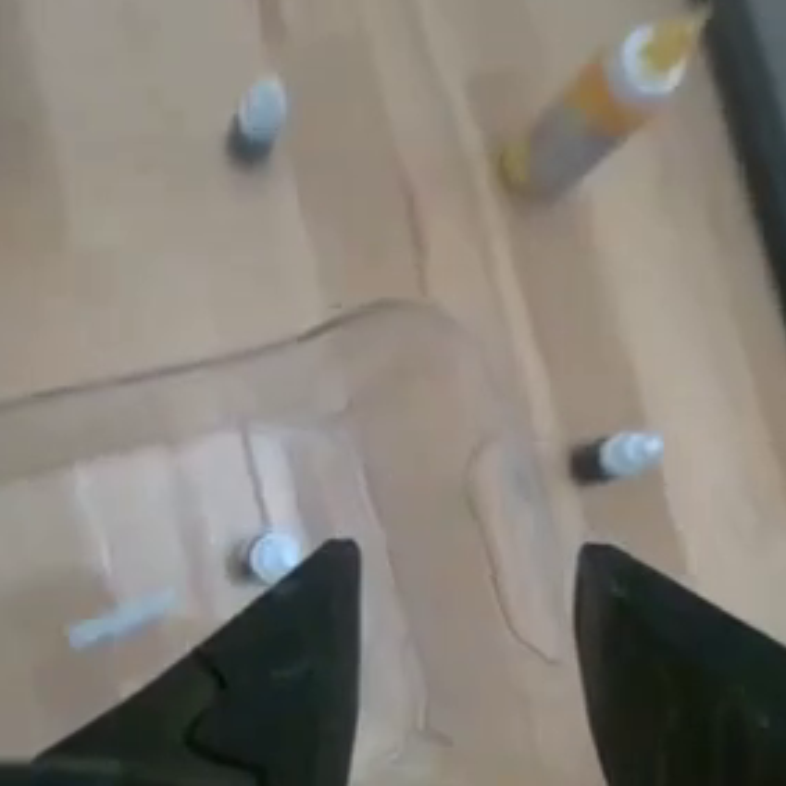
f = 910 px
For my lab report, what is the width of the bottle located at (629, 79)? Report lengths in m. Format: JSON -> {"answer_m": 0.03}
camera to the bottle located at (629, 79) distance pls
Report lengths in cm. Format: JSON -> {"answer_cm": 34}
